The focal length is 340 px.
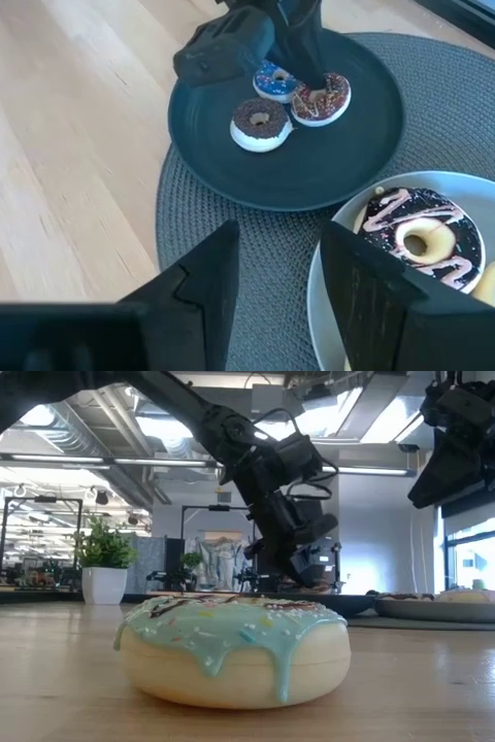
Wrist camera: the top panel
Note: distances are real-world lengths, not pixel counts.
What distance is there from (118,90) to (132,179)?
0.357 feet

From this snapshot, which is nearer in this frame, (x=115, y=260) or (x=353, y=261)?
(x=353, y=261)

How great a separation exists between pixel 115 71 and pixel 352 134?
25.1cm

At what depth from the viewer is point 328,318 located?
0.699 ft

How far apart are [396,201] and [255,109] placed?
0.134 m

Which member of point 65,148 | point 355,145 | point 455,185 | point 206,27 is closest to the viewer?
point 206,27

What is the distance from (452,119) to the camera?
29.4 cm

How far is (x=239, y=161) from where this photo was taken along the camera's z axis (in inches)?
11.02

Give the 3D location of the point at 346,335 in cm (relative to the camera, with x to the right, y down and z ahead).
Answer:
(2.6, 3.9, 8.5)

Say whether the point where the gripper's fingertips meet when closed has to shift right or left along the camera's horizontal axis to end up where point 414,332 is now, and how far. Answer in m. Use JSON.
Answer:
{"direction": "right", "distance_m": 0.017}

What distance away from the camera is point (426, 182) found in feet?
0.805

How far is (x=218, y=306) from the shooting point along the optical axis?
2.70 inches

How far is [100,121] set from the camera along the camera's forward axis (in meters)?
0.322

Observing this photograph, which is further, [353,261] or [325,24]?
[325,24]

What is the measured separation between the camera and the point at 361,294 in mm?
75

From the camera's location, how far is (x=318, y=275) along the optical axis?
8.64 inches

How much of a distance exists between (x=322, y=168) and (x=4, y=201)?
0.274 m

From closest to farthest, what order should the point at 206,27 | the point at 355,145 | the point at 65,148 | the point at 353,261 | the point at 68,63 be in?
the point at 353,261 < the point at 206,27 < the point at 355,145 < the point at 65,148 < the point at 68,63

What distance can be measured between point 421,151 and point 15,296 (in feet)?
1.125

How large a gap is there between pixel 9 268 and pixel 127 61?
227 millimetres

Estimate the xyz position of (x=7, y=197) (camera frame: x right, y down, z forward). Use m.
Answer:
(-0.209, 0.010, 0.290)

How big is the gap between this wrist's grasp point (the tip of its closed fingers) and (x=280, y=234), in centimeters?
15.0

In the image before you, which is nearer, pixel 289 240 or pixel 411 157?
pixel 289 240

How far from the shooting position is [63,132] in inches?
12.55

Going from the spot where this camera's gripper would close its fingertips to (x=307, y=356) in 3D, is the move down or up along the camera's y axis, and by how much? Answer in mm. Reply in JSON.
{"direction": "down", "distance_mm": 94}

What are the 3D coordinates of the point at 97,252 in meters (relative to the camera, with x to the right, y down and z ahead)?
(-0.118, 0.052, 0.262)

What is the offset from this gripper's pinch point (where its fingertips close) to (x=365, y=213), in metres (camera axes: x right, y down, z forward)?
(0.070, 0.000, 0.120)
